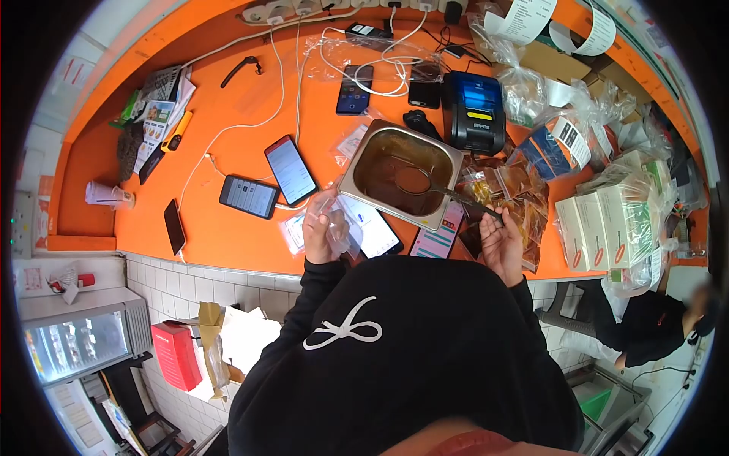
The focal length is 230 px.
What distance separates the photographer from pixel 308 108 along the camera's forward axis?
0.482 m

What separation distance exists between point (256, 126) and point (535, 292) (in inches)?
63.03

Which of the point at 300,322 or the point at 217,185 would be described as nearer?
the point at 300,322

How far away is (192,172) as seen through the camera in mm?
488

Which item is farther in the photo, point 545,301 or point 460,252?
point 545,301

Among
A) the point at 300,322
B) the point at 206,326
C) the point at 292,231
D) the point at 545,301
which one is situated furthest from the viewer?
the point at 545,301

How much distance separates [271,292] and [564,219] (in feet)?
4.634

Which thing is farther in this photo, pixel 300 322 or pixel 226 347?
pixel 226 347

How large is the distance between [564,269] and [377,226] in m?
0.473

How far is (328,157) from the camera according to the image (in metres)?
0.471

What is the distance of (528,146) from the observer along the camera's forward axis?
16.07 inches

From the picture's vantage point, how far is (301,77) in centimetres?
48.3

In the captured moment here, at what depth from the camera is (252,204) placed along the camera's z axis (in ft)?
1.544

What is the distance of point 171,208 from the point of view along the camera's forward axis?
488 mm

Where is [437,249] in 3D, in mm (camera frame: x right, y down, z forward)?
(133, 18, 443)

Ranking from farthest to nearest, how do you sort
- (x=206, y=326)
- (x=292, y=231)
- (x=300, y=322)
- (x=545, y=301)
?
(x=545, y=301), (x=206, y=326), (x=292, y=231), (x=300, y=322)

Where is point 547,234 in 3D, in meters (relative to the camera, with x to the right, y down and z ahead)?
(0.416, -0.012, 0.427)

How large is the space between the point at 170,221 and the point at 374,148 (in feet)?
1.937

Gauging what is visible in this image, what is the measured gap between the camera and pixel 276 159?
47.2 cm

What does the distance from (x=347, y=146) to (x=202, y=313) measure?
2.882 ft

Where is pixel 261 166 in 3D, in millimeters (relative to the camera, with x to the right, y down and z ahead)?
(-245, -167, 472)

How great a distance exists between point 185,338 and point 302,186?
0.767 metres

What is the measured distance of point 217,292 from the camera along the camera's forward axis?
1293 mm
